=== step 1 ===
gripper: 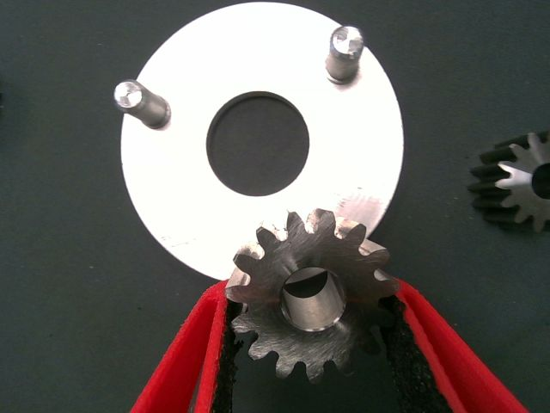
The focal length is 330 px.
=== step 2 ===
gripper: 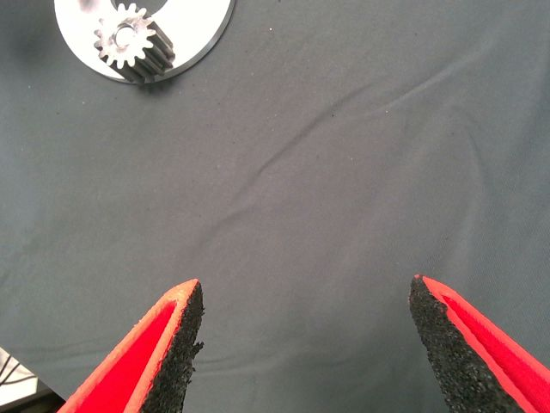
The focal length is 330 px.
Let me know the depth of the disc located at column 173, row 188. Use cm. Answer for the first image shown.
Roughly 16.2 cm.
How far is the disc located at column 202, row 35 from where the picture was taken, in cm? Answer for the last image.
Maybe 22.5 cm.
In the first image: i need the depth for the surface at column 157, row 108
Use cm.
15.3 cm, roughly.
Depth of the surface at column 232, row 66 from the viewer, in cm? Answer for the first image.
Maybe 16.0 cm.
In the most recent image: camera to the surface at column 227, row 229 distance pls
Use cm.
Approximately 22.3 cm.
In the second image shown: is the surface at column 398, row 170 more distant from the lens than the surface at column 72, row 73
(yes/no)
no
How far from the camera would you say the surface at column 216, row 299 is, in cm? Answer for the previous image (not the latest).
Somewhere near 8.2 cm.
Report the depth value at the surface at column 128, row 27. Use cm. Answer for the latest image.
Around 20.0 cm.
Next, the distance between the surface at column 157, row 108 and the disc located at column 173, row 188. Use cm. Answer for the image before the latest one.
Straight line: 3.8 cm.
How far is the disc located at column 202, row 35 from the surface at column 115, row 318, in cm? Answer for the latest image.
Just about 20.5 cm.
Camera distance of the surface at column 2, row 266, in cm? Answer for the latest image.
24.4 cm, roughly.
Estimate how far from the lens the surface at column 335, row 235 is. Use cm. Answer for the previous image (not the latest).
It's 7.5 cm away.
